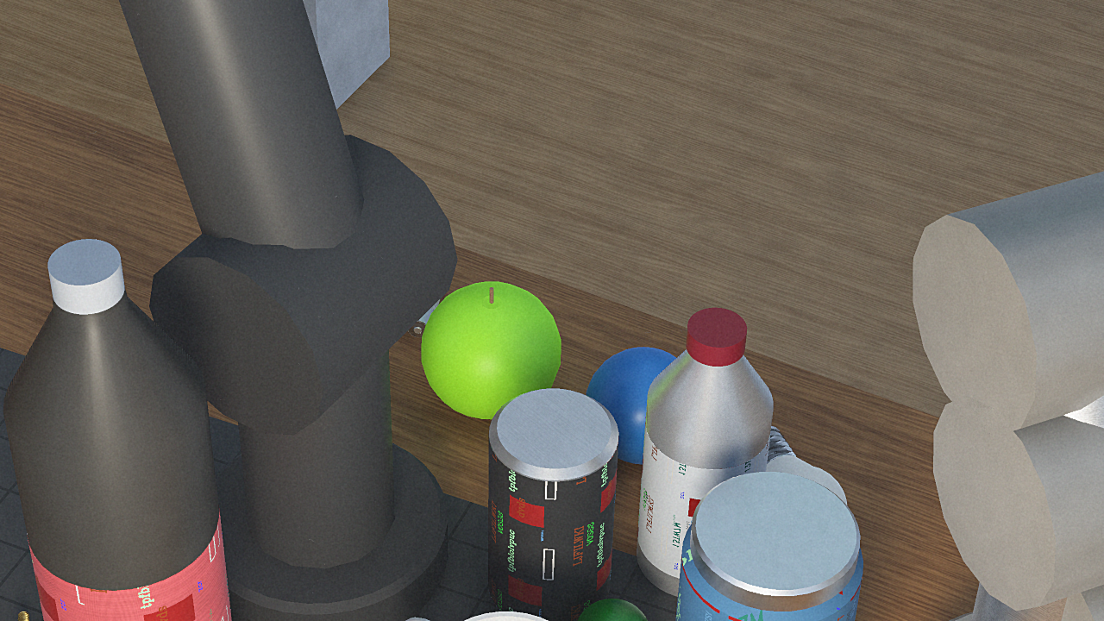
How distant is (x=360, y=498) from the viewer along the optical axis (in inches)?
45.49

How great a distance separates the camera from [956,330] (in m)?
0.99

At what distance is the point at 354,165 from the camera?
1087 millimetres

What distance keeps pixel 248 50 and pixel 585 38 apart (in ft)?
6.31

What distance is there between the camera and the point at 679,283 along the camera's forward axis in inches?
99.81

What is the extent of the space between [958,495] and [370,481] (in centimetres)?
30.8

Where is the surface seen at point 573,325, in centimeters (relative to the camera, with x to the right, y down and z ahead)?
(1.4, 0.9, 137.8)

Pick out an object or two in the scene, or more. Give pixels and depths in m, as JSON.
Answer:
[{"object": "jar", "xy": [770, 553], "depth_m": 1.067}]

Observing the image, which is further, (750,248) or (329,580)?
(750,248)

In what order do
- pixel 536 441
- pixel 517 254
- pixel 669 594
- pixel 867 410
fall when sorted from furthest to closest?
pixel 517 254 → pixel 867 410 → pixel 669 594 → pixel 536 441

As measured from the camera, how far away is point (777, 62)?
286.1 cm

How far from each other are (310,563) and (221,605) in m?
0.12

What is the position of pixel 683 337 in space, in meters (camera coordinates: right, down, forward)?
(0.080, 0.017, 1.372)

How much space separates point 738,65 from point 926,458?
63.25 inches

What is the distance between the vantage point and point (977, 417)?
98.8cm

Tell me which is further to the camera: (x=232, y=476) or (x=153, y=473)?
(x=232, y=476)

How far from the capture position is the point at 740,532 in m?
1.08

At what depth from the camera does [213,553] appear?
1.04 m
